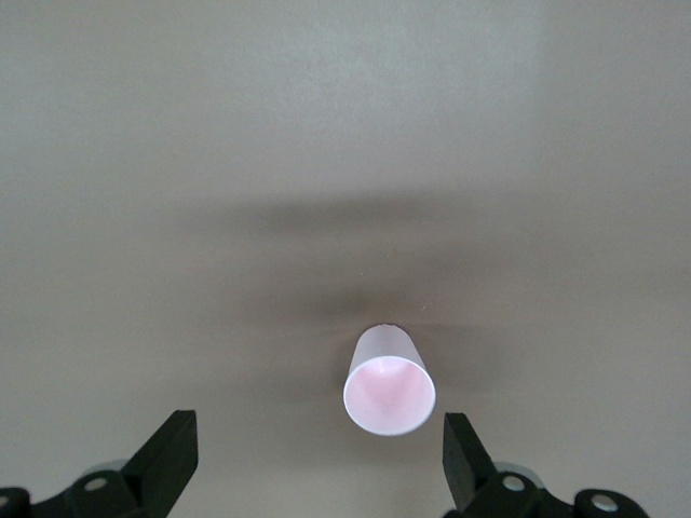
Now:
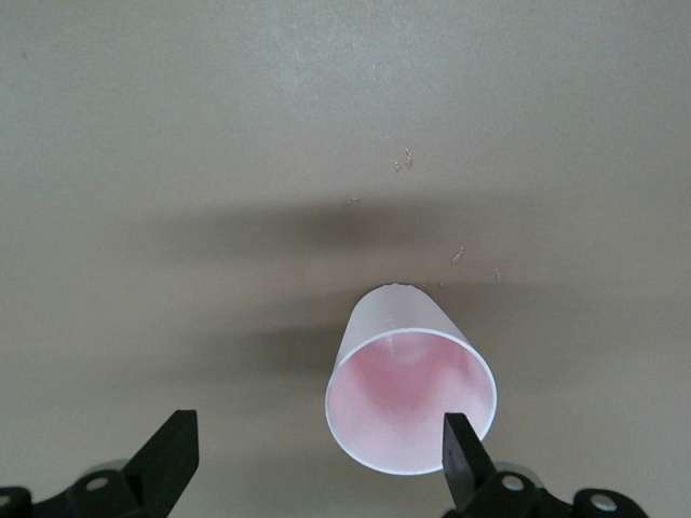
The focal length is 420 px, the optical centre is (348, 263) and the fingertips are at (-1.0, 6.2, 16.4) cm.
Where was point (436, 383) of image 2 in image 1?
[405, 391]
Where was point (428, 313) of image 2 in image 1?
[400, 347]
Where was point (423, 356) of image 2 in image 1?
[400, 371]
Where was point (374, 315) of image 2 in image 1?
[371, 346]
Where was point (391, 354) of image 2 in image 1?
[380, 369]
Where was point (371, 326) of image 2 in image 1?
[369, 353]
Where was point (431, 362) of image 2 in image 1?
[402, 376]
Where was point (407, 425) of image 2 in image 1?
[389, 411]
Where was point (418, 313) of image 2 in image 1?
[394, 347]
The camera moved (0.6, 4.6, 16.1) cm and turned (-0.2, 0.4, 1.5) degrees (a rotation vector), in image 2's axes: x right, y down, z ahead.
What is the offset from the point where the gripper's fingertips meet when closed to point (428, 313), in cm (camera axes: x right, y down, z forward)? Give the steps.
Match in image 1: (400, 347)
Lens distortion: small
Corrected for the turn = (400, 347) rotated by (0.2, -0.4, -1.5) degrees = (399, 344)
Disparity in y = 344 - 313 = 31 px
Pixels from centre = 344 - 263 = 81 px
Depth = (focal length * move down - pixels from centre * move ahead) / disparity = (420 * 4.6 - 81 * 16.1) / 31 = (1932 - 1304.1) / 31 = 627.9 / 31 = 20.3 cm
Right of the camera = (x - centre x) * depth / focal length = (428 - 348) * 20.3 / 420 = 3.9 cm
Down from the camera = (y - centre y) * depth / focal length = (313 - 263) * 20.3 / 420 = 2.4 cm
Offset = (right, down, depth) - fingertips = (3.9, 2.4, 20.3) - (-1.0, 6.2, 16.4) = (4.9, -3.8, 3.9) cm
Between the fingers? no
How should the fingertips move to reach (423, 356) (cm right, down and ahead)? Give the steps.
Match in image 1: (400, 371)
Lens distortion: small
Corrected for the turn = (400, 371) rotated by (0.2, -0.4, -1.5) degrees = (400, 368)
Disparity in x = 400 - 423 = -23 px
Pixels from centre = 400 - 348 = 52 px
Depth = (focal length * move right - pixels from centre * move ahead) / disparity = (420 * 0.6 - 52 * 16.1) / (-23) = (252 - 837.2) / (-23) = -585.2 / (-23) = 25.4 cm
Right of the camera = (x - centre x) * depth / focal length = (423 - 348) * 25.4 / 420 = 4.5 cm
Down from the camera = (y - centre y) * depth / focal length = (356 - 263) * 25.4 / 420 = 5.6 cm
Offset = (right, down, depth) - fingertips = (4.5, 5.6, 25.4) - (-1.0, 6.2, 16.4) = (5.5, -0.6, 9.0) cm
Between the fingers? no
